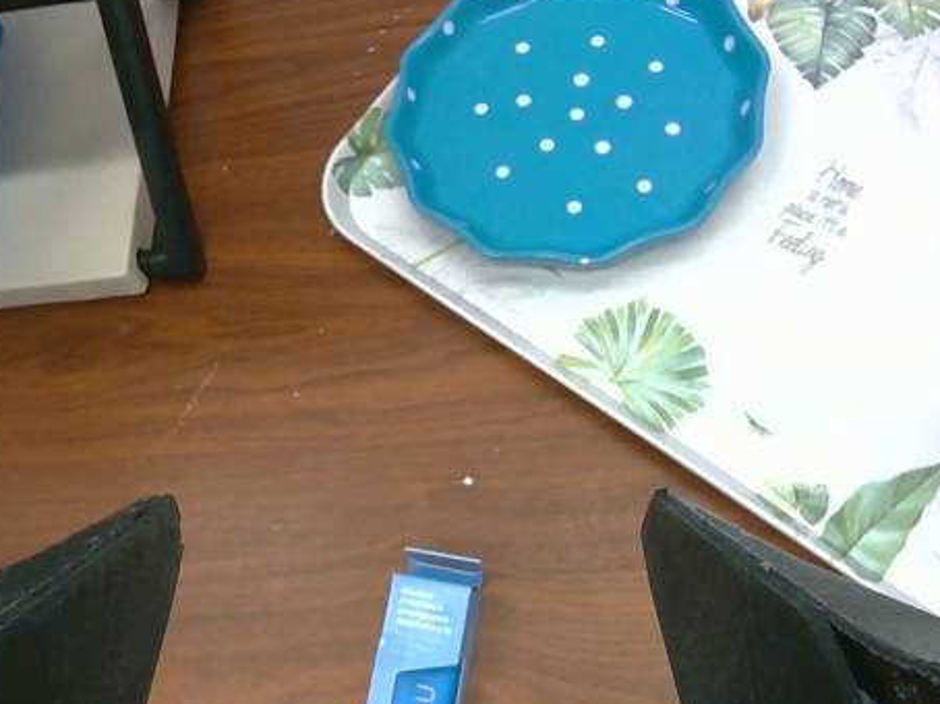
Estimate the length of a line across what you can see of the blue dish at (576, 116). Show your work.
Real span ≈ 19.0 cm
Opposite edges: (406, 177), (754, 36)
Span in the image = √((754 - 406)² + (177 - 36)²) = 375 px
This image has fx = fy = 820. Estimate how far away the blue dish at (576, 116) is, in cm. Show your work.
Depth = focal length · real span / span in the image = 820 · 19.0 / 375 = 41.5 cm
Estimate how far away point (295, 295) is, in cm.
45.6
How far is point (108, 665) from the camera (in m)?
0.117
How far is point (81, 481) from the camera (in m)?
0.449
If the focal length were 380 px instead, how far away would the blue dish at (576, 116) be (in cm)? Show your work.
Depth = focal length · real span / span in the image = 380 · 19.0 / 375 = 19.3 cm
